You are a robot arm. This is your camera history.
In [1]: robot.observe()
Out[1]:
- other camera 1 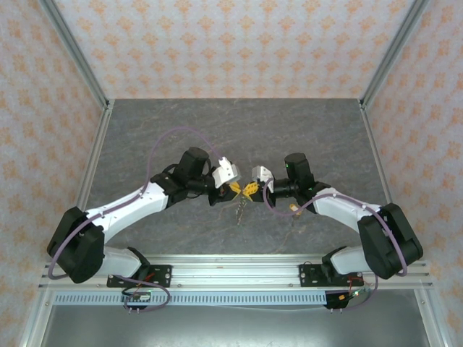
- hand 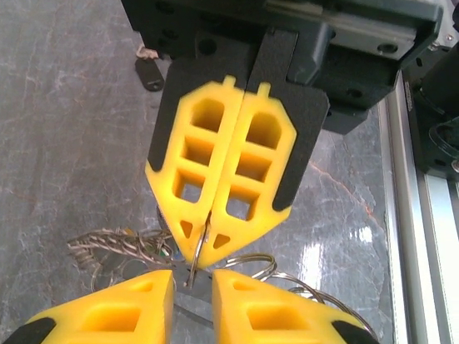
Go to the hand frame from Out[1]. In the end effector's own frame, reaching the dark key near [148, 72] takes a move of 5 centimetres to the left, 1 centimetre up and 28 centimetres forward.
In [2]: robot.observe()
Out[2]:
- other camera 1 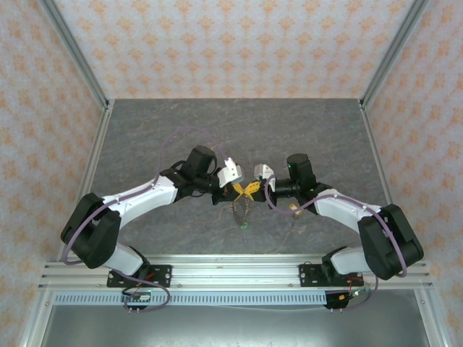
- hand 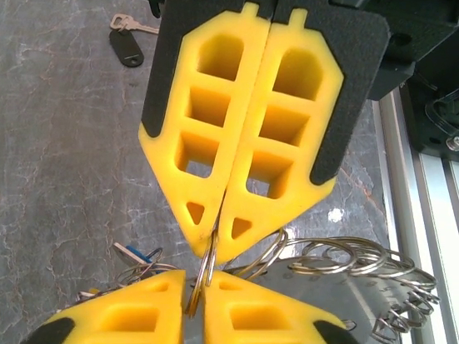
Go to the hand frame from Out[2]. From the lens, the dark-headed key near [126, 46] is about 31 centimetres away.
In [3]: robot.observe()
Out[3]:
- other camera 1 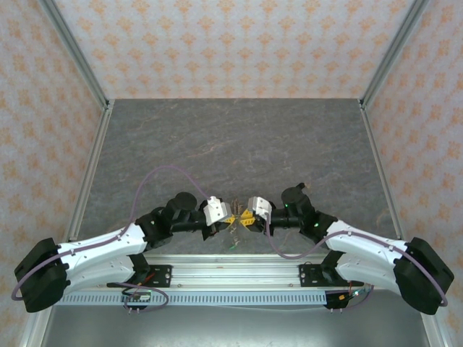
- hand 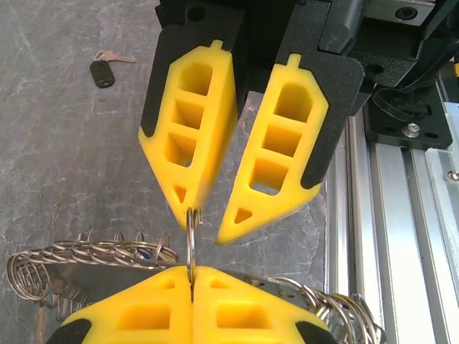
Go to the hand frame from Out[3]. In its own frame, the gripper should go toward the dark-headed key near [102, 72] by 10 centimetres to the left and 0 centimetres up.
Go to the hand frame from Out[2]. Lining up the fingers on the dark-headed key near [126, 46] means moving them 6 centimetres to the left and 4 centimetres up.
